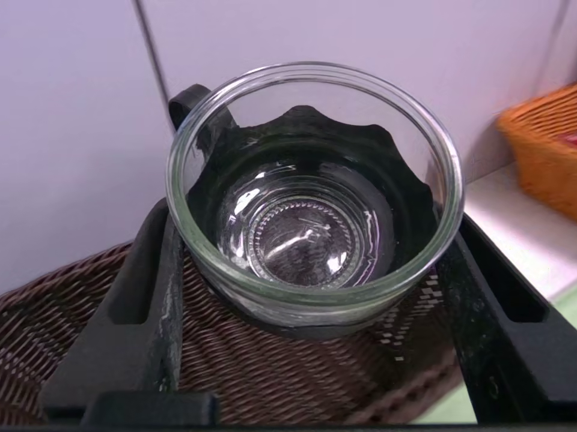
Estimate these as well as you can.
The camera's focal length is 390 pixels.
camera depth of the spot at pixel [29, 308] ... 0.257m
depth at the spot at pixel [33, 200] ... 0.243m
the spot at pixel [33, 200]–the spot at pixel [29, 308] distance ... 0.076m
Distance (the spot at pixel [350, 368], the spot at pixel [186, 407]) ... 0.257m
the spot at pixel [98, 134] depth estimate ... 0.243m
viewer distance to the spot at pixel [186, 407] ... 0.062m
